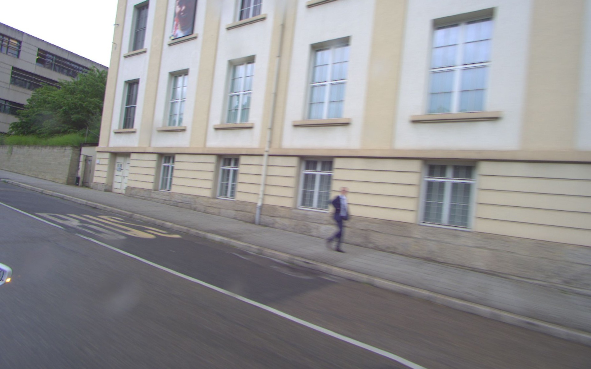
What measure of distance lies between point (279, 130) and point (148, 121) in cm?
927

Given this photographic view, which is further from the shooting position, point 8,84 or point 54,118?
point 8,84

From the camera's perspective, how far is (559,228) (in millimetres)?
7598

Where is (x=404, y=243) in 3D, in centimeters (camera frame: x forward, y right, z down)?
(940, 331, 150)

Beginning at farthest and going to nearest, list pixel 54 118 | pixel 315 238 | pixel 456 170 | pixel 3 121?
1. pixel 3 121
2. pixel 54 118
3. pixel 315 238
4. pixel 456 170

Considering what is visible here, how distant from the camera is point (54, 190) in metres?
16.1

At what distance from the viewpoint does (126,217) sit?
36.4ft

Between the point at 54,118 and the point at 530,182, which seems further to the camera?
the point at 54,118

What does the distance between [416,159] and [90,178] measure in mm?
22305

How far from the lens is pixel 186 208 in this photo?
14822 millimetres

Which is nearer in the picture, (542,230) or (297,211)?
(542,230)

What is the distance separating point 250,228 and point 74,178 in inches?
676

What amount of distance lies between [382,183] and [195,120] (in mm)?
9948

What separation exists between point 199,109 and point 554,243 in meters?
14.5

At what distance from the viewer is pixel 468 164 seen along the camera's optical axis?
905cm

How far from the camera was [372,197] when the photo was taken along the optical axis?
1014 cm

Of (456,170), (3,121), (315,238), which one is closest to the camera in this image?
(456,170)

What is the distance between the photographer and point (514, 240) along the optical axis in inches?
315

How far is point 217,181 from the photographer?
1429cm

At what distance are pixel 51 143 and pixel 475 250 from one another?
95.9 feet

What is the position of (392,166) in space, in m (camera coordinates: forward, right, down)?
(9.85, 3.11, -0.81)

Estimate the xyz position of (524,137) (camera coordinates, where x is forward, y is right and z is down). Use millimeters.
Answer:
(8144, 6107, -1424)

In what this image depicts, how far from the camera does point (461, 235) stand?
28.3ft
